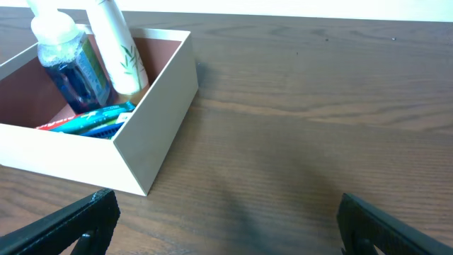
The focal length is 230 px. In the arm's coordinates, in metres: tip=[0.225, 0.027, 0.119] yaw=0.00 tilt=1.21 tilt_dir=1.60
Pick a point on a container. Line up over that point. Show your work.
Container: at (159, 121)
Where the gripper would land: below the picture
Offset right in the picture ≈ -0.077 m
Offset up in the picture ≈ 0.135 m
Picture right, in the arm's axes = (cos(yaw), sin(yaw)) = (cos(0.00), sin(0.00)) = (1.000, 0.000)
Picture up, in the arm's axes = (-sin(yaw), cos(yaw)) = (0.000, 1.000)
Move = offset right × picture right + offset up × picture up = -0.077 × (1.000, 0.000) + 0.135 × (0.000, 1.000) = (-0.077, 0.135) m
Goal = tip + move = (0.225, 0.027) + (-0.077, 0.135) = (0.148, 0.162) m
Distance to move = √((-0.077)² + 0.135²) = 0.155 m
Lined up already (within 0.02 m)? 0.155 ≥ 0.02, so no
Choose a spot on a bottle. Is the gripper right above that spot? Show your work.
Bottle: at (67, 67)
Where the gripper would land: below the picture
Offset right in the picture ≈ -0.183 m
Offset up in the picture ≈ 0.186 m
Picture right, in the arm's axes = (cos(yaw), sin(yaw)) = (cos(0.00), sin(0.00)) = (1.000, 0.000)
Picture up, in the arm's axes = (-sin(yaw), cos(yaw)) = (0.000, 1.000)
Move = offset right × picture right + offset up × picture up = -0.183 × (1.000, 0.000) + 0.186 × (0.000, 1.000) = (-0.183, 0.186) m
Goal = tip + move = (0.225, 0.027) + (-0.183, 0.186) = (0.042, 0.213) m
Distance to move = √((-0.183)² + 0.186²) = 0.261 m
Lined up (within 0.02 m)? 0.261 ≥ 0.02, so no
